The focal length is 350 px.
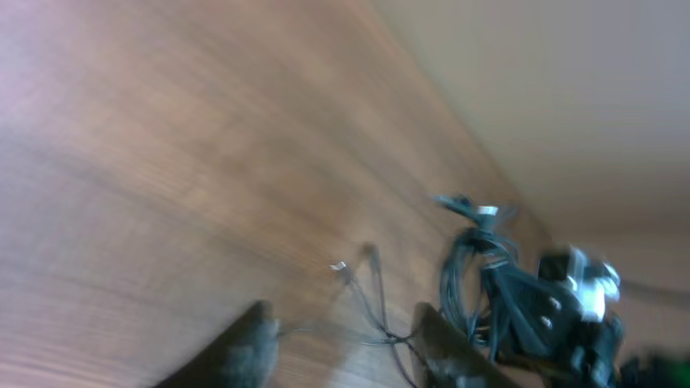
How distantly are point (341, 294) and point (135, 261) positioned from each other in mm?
214

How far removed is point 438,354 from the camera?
2.78 inches

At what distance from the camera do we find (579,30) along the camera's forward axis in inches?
18.46

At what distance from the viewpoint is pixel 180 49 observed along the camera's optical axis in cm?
30.2

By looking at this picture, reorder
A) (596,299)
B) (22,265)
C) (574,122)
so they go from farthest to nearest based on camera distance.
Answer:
1. (574,122)
2. (596,299)
3. (22,265)

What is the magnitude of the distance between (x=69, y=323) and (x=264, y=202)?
17.2 centimetres

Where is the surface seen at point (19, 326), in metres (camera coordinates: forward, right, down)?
(0.210, -0.198, 0.079)

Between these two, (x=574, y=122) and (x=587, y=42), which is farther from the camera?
(x=574, y=122)

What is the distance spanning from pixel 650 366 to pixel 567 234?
2.303 ft

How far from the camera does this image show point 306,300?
1.181ft

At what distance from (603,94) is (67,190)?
0.69 metres

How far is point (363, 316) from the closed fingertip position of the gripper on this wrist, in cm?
33.8

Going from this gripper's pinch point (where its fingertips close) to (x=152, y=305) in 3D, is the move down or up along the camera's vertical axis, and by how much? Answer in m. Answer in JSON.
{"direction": "down", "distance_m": 0.050}

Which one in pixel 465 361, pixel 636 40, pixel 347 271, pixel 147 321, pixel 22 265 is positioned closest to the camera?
pixel 465 361

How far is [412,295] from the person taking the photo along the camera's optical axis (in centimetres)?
48.6

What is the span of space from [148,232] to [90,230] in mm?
37

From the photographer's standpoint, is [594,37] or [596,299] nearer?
[596,299]

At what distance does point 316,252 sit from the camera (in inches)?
14.85

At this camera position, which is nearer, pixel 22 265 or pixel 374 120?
pixel 22 265

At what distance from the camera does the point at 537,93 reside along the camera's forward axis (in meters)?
0.57

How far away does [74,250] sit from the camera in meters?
0.23

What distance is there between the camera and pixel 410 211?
1.666ft

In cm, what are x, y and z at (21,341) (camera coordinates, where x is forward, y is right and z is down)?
(21.0, -19.6, 8.8)

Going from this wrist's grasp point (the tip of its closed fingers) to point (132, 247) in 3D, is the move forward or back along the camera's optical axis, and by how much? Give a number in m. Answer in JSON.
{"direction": "forward", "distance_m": 0.162}

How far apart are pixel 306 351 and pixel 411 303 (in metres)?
0.18

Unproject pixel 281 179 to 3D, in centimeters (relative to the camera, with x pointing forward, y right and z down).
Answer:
(36.0, -6.5, -1.6)

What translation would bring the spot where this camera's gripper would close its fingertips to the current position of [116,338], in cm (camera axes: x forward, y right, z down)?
(14.7, -15.9, 6.7)
